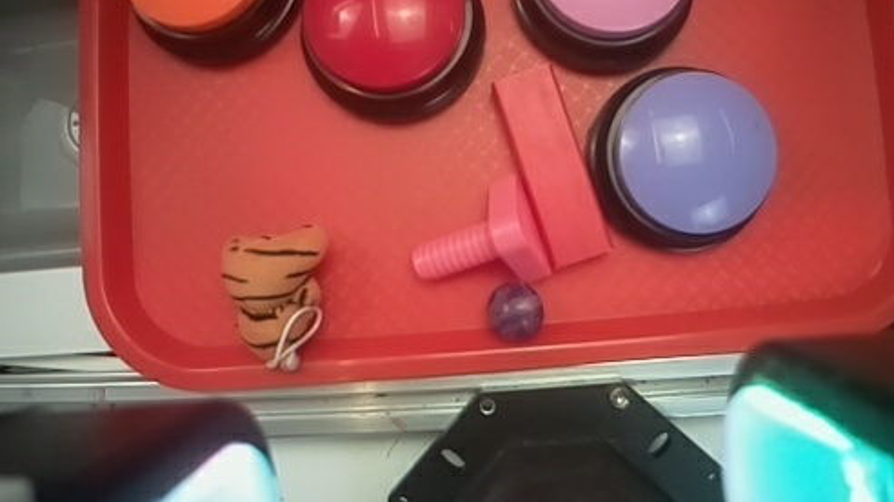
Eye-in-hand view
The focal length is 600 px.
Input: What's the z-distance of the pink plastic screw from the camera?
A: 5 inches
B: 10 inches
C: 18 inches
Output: B: 10 inches
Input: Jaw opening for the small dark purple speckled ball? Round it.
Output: 1 inch.
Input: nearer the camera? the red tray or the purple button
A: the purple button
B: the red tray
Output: A: the purple button
